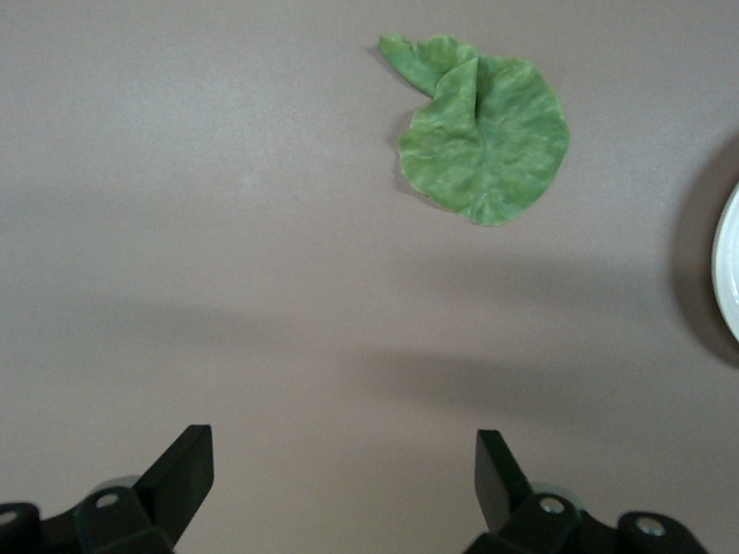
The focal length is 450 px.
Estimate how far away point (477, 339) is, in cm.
33.4
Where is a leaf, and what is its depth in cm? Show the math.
Location: (483, 149)
Edge pixels: (443, 206), (535, 69)
Span in the image = √((535 − 443)² + (206 − 69)²) = 165 px
Physical span ≈ 10.5 cm
Depth = focal length × physical span / span in the image = 450 × 10.5 / 165 = 28.6 cm
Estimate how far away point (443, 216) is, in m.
0.319
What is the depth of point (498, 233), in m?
0.319
